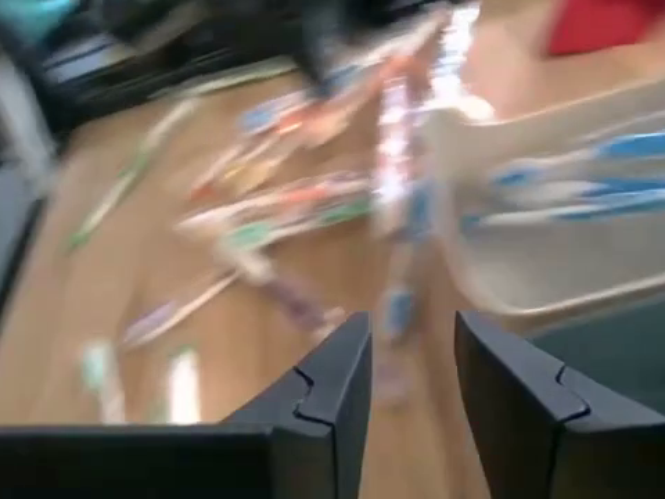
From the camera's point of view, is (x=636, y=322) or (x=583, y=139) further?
(x=583, y=139)

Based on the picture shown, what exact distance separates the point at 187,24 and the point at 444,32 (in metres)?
0.26

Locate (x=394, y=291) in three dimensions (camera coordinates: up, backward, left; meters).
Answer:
(-0.026, -0.272, -0.038)

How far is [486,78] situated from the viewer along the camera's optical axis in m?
0.37

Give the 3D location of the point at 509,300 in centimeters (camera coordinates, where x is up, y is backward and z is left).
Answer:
(-3.0, -25.3, -10.3)

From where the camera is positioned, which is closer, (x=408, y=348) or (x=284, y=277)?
(x=408, y=348)

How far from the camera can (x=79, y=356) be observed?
0.33 metres

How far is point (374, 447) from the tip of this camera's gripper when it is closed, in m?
0.15

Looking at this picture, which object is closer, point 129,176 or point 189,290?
point 189,290

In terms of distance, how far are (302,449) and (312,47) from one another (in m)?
0.23

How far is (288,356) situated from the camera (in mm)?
282

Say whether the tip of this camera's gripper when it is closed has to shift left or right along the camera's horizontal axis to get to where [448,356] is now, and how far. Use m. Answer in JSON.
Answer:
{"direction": "right", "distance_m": 0.044}

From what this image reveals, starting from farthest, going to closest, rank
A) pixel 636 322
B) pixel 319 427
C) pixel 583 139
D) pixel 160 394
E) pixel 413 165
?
1. pixel 413 165
2. pixel 160 394
3. pixel 583 139
4. pixel 636 322
5. pixel 319 427

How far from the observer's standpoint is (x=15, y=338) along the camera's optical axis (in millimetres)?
366

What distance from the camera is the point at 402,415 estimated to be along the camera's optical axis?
0.786ft

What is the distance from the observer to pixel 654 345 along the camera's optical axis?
174 millimetres

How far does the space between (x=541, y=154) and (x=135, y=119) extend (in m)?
0.42

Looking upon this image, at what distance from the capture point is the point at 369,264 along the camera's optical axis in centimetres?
30.2

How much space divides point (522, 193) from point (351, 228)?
4.75 inches

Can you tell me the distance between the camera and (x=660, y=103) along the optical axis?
0.25 meters

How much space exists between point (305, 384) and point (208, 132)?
1.332 ft

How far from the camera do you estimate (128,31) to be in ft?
0.84

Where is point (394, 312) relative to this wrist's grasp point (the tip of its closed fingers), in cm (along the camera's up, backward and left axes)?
(-1.9, -15.7, -1.5)

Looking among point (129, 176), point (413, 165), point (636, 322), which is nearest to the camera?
point (636, 322)

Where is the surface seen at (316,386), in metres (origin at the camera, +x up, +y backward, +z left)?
(-0.020, -0.068, 0.002)

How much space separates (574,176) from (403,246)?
0.11 m

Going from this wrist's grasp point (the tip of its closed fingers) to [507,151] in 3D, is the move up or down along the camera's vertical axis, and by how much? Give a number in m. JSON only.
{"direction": "up", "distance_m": 0.079}
